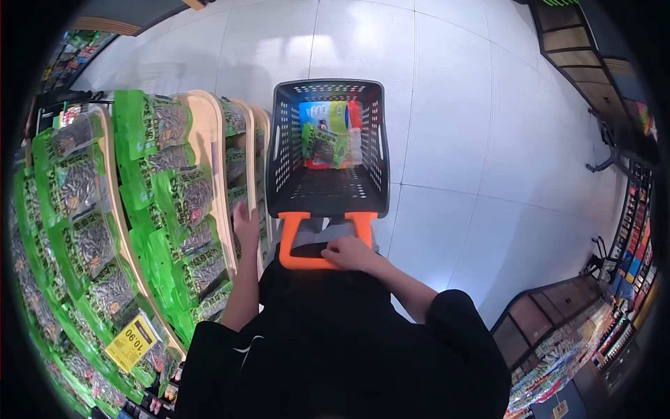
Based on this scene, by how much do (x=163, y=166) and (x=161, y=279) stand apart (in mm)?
324

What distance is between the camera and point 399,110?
43.28 inches

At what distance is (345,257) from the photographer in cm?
45.1

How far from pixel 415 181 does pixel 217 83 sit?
1.435 metres

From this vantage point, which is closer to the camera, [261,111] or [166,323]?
[166,323]

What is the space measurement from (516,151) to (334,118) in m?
1.477

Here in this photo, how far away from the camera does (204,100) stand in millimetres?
484

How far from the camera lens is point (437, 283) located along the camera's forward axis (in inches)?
65.71

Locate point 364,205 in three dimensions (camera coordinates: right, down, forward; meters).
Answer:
(0.087, -0.045, 0.778)

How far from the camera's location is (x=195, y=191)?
487mm

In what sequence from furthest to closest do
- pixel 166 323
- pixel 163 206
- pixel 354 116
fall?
pixel 354 116 > pixel 166 323 > pixel 163 206

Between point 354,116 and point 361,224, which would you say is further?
point 354,116

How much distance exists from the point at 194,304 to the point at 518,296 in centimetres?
320.3

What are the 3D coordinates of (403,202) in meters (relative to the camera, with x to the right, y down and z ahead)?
(0.408, -0.097, 1.350)

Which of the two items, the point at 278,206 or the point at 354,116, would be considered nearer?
the point at 278,206

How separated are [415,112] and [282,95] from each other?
82.0cm

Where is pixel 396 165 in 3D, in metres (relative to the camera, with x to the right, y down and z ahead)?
(0.336, -0.312, 1.234)

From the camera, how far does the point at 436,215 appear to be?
1401mm

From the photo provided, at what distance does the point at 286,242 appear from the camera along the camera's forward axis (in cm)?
55.6

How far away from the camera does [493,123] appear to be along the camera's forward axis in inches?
44.94

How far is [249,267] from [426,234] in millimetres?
1304

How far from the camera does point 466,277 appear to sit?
1658 mm

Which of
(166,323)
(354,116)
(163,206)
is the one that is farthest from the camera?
(354,116)
